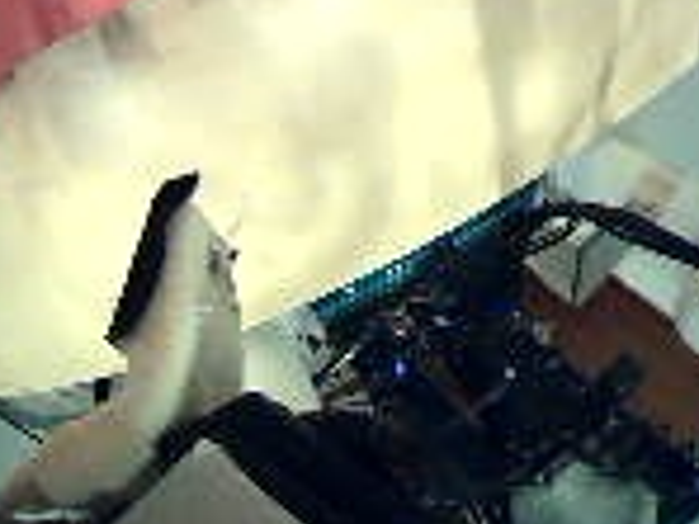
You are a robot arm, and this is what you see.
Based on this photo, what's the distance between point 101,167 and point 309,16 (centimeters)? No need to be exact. about 15 cm
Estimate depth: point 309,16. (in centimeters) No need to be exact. about 17 cm
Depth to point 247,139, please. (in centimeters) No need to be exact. about 21 cm
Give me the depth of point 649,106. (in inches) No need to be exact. about 34 in
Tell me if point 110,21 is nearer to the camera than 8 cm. no
